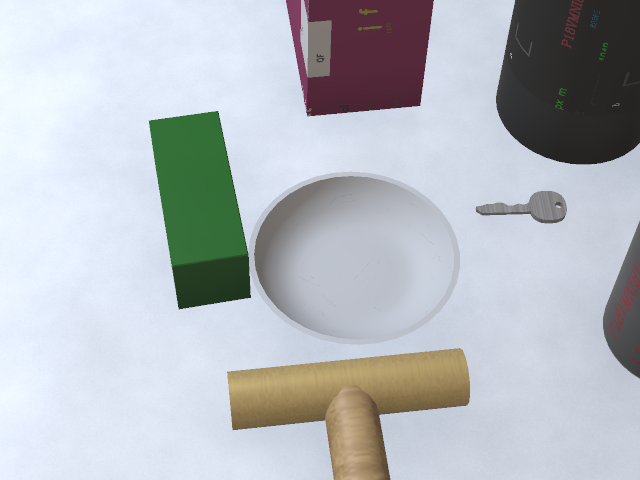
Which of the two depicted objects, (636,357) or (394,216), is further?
(394,216)

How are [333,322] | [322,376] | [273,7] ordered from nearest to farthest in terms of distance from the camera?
[322,376]
[333,322]
[273,7]

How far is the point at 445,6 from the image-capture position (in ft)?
2.365

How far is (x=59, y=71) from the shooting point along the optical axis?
26.86 inches

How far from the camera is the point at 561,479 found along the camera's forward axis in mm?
537

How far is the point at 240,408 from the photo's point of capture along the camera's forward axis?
530mm

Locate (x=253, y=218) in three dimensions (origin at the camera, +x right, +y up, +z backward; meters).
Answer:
(-0.035, 0.011, -0.622)

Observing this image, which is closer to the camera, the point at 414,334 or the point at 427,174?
the point at 414,334

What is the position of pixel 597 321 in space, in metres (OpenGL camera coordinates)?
(0.139, -0.041, -0.588)

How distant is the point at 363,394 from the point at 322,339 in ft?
0.118

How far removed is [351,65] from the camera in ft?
2.087

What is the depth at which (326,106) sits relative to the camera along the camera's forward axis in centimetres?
66.0

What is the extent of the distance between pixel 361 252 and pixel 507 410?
0.365ft

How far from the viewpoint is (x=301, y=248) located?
60.5 cm

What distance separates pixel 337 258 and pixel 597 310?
13.4 centimetres

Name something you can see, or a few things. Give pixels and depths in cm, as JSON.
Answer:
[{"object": "block", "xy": [200, 210], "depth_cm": 57.6}, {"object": "bowl", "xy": [354, 258], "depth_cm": 60.3}]

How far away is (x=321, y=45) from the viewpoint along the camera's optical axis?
24.44 inches

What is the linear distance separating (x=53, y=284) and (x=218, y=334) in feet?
0.294
